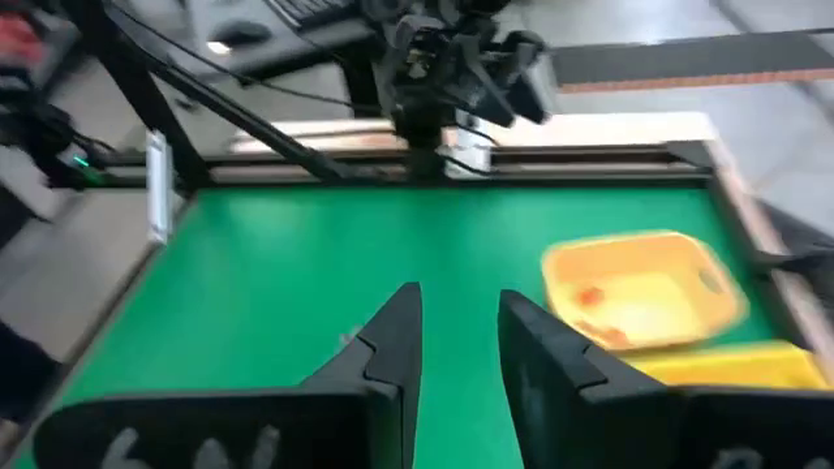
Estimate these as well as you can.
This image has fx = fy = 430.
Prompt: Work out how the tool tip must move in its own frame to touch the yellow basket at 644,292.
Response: 22.8 cm right, 15.8 cm down, 30.1 cm forward

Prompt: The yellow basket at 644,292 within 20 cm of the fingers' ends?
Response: nope

